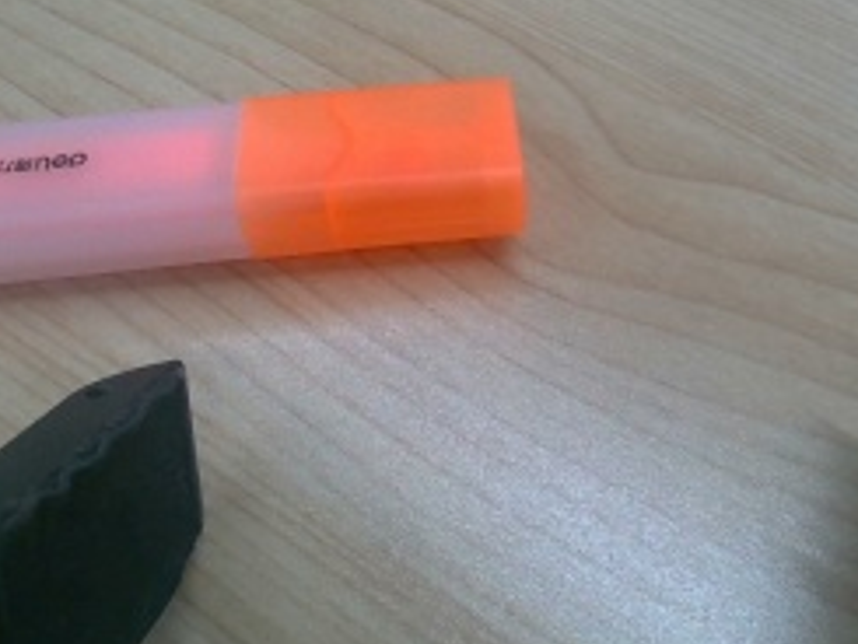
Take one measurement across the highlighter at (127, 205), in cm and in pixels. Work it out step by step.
Real size ≈ 2.2 cm
Opposite edges: (120, 117), (133, 267)
Apparent size = √((133 - 120)² + (267 - 117)²) = 151 px
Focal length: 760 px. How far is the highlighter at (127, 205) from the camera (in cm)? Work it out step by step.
Distance from the camera = focal length × real size / apparent size = 760 × 2.2 / 151 = 11.1 cm
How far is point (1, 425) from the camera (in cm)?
10.5
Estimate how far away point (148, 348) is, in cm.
11.1
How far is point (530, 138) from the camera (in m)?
0.128
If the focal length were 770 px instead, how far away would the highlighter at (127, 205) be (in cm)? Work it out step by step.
Distance from the camera = focal length × real size / apparent size = 770 × 2.2 / 151 = 11.2 cm
